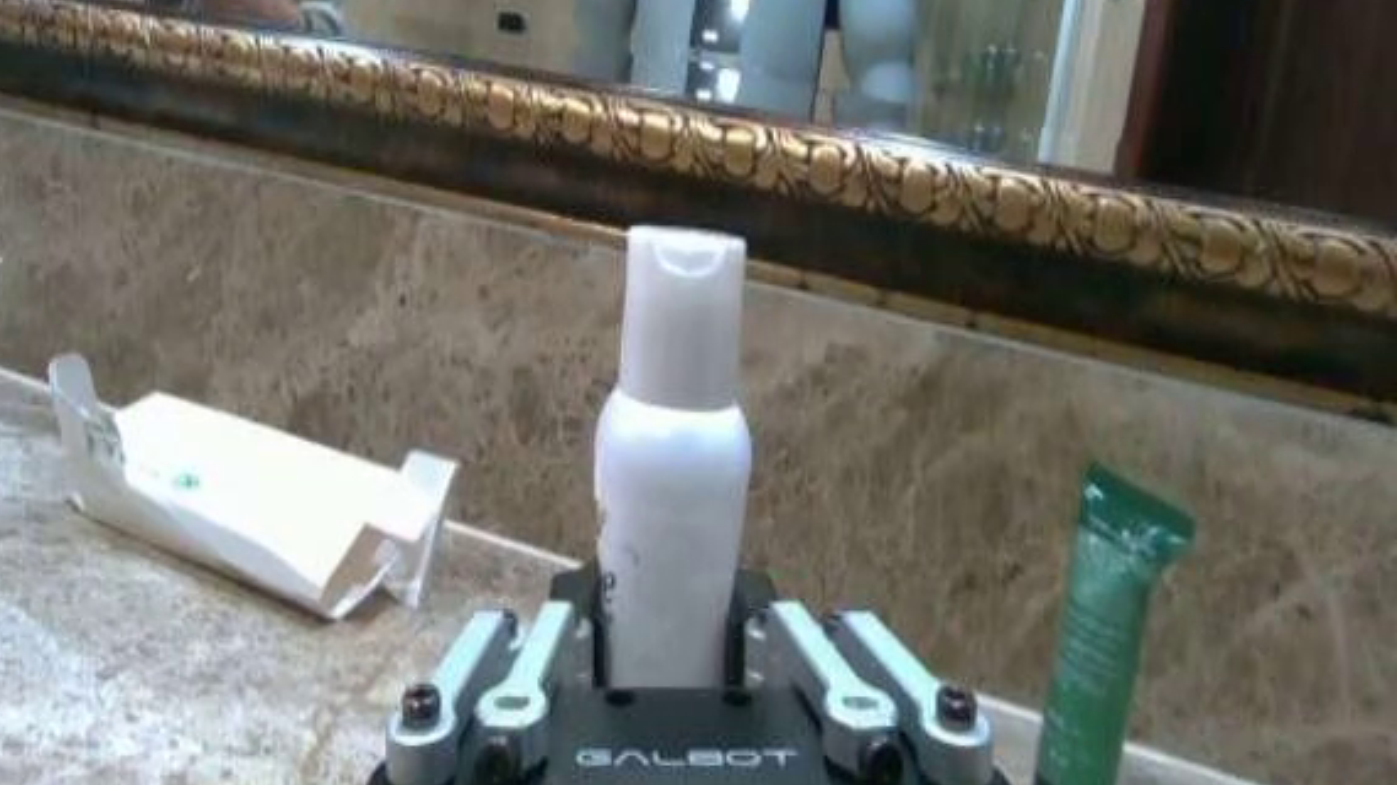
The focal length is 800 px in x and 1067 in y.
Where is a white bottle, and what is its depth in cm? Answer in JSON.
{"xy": [669, 474], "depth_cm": 17.7}
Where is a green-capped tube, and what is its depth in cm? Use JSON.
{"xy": [1103, 663], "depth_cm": 26.8}
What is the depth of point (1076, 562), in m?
0.277
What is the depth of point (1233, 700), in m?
0.337
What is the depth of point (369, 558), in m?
0.328
